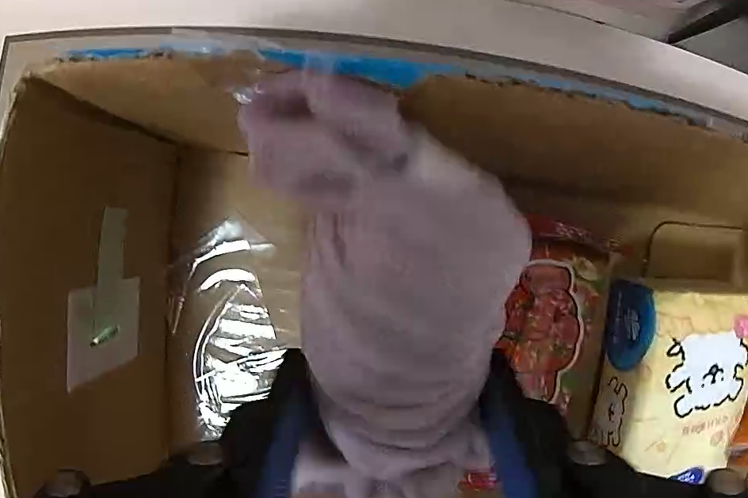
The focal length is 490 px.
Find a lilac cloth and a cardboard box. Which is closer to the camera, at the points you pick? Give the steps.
Lilac cloth: at (420, 242), depth ≈ 8.3 cm
Cardboard box: at (120, 157), depth ≈ 12.1 cm
Compare the depths: 8.3 < 12.1
Answer: lilac cloth
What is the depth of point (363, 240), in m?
0.08
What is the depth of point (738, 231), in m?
0.19
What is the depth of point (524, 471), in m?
0.08
